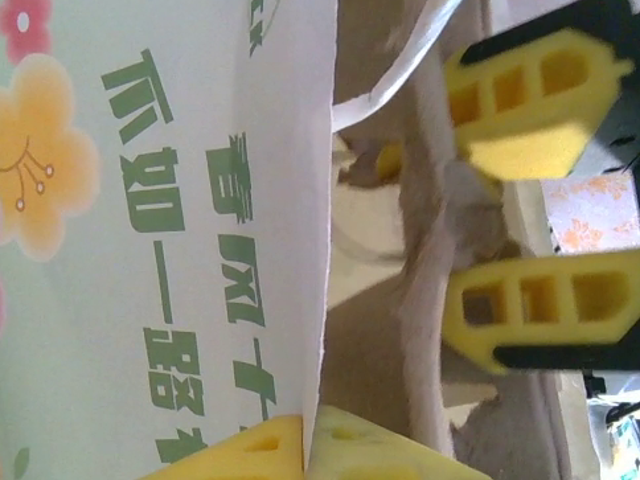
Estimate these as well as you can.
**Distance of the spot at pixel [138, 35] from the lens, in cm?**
13.4 cm, roughly.

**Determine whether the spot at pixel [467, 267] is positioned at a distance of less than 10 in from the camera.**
yep

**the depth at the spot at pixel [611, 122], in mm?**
The spot at pixel [611, 122] sits about 129 mm away.

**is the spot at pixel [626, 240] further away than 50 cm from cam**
yep

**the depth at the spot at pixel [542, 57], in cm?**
Roughly 12.4 cm.

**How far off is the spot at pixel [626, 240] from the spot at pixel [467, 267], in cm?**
approx 69.5 cm

